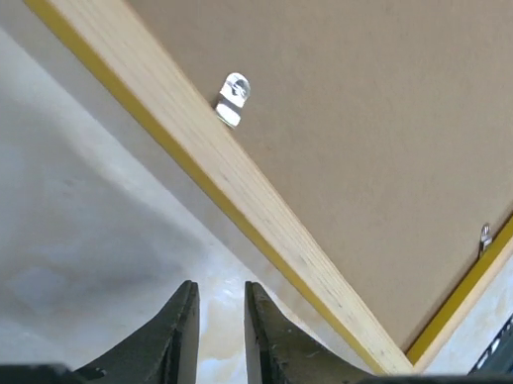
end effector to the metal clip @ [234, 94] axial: 0.05 metres
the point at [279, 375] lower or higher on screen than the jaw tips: lower
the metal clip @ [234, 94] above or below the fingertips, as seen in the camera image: above
